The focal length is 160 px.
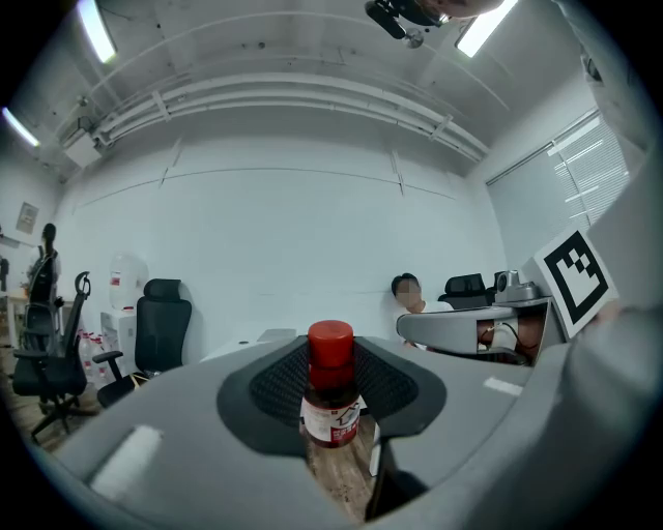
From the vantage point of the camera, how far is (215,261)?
1.011 m

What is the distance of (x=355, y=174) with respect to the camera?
1423 mm

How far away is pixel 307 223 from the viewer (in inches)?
47.99

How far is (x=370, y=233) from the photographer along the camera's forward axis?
132.2 centimetres

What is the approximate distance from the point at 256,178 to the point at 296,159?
42.6 centimetres

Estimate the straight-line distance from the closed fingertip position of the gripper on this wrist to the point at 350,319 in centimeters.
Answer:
111.0

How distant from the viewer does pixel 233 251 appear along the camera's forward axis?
1.055 metres

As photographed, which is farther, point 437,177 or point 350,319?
point 437,177

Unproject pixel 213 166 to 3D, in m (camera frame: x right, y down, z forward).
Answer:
(-1.105, -0.912, 1.129)

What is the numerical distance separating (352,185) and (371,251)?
0.653m

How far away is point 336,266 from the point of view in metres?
1.200

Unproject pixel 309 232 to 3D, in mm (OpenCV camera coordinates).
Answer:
(-173, -238, 1208)

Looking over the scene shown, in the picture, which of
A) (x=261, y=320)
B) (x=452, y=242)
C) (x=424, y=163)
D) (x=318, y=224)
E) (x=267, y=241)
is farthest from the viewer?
(x=424, y=163)

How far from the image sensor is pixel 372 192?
1420mm

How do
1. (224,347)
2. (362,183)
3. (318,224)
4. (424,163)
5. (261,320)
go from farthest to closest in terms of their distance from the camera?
1. (424,163)
2. (362,183)
3. (318,224)
4. (261,320)
5. (224,347)

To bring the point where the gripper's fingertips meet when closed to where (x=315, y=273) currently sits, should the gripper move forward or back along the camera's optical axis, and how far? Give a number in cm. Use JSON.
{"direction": "forward", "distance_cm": 104.7}

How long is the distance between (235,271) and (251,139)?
1.379 metres

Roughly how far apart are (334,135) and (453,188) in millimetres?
1789

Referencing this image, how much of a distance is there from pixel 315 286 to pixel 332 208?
2.187 ft

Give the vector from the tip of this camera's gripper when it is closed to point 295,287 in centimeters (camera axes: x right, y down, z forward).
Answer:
(-26.5, 12.6, 99.8)

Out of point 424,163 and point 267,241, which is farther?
point 424,163

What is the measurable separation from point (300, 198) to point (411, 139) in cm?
203.7

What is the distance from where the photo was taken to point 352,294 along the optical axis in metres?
1.184

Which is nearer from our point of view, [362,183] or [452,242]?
[362,183]

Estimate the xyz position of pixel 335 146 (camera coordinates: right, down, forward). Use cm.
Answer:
(4.2, -125.1, 145.4)

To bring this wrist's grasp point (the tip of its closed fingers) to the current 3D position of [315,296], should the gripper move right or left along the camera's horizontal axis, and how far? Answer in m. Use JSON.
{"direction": "left", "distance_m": 0.124}

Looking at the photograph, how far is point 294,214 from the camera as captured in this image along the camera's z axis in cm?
121.0
